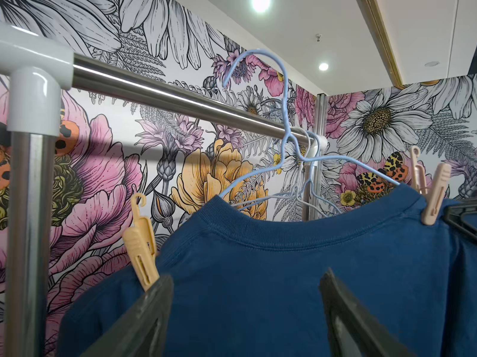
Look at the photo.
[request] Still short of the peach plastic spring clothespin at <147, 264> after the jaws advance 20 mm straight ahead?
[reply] yes
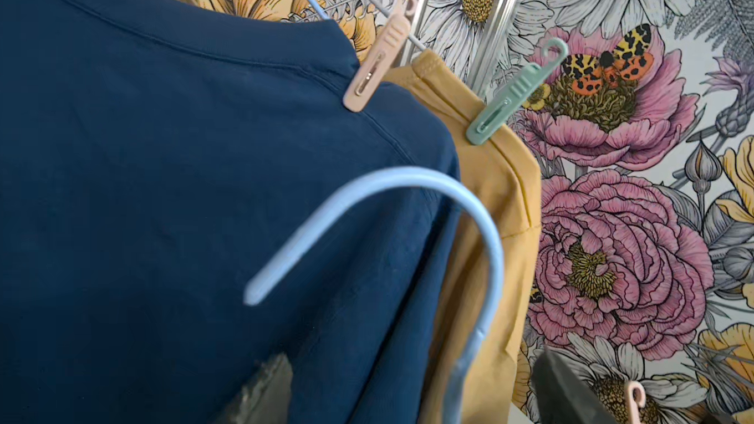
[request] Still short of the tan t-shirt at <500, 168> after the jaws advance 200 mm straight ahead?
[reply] no
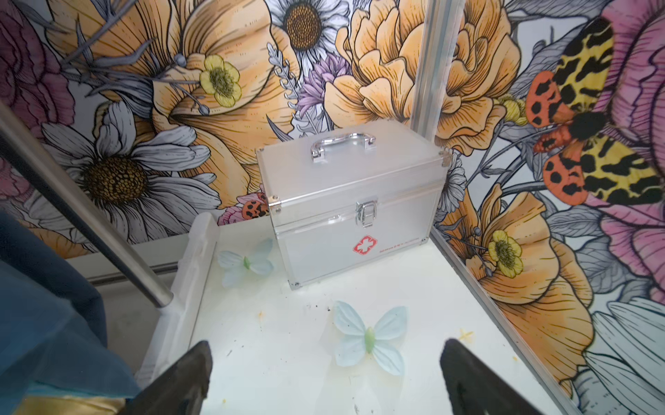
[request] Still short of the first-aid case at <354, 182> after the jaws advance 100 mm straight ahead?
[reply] yes
